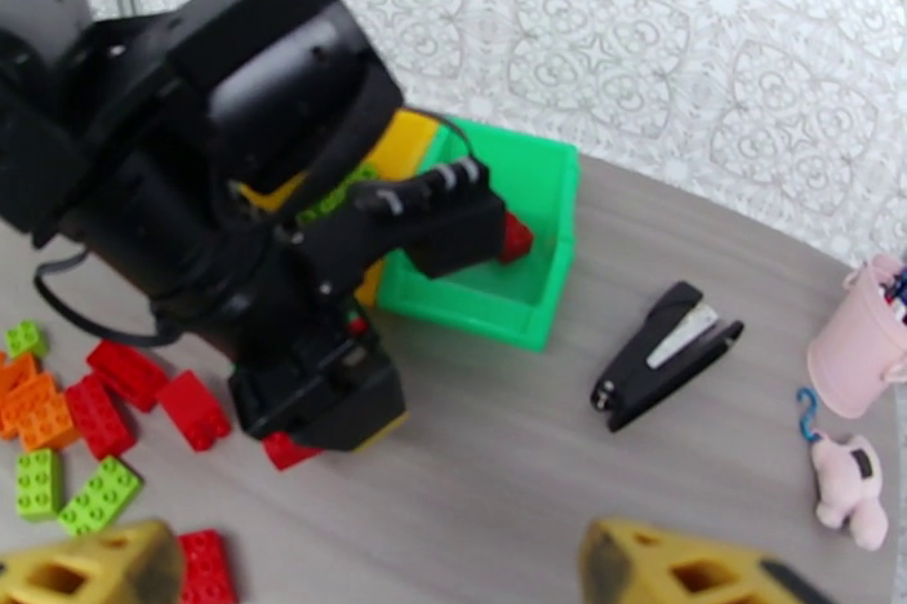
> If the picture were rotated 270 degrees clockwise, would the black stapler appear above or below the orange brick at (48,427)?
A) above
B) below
A)
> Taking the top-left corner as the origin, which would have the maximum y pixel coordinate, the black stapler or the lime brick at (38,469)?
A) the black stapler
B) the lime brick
B)
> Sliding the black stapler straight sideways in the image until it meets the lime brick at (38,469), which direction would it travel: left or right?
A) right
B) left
B)
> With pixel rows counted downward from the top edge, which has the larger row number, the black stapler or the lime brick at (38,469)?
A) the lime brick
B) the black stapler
A)
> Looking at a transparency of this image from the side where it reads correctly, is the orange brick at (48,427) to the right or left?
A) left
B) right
A)
